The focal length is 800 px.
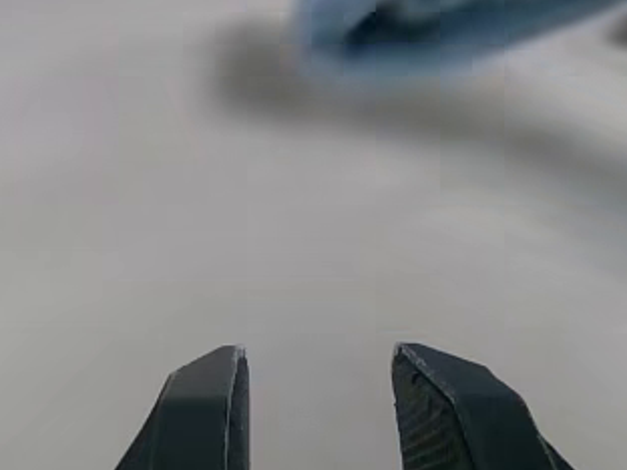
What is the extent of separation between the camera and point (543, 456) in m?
0.071

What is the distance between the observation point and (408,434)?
0.302 ft

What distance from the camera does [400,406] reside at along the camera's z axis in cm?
9.8

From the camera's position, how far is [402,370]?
0.097 metres

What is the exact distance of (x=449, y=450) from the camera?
2.96 inches

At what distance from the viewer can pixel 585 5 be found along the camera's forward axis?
0.301 m
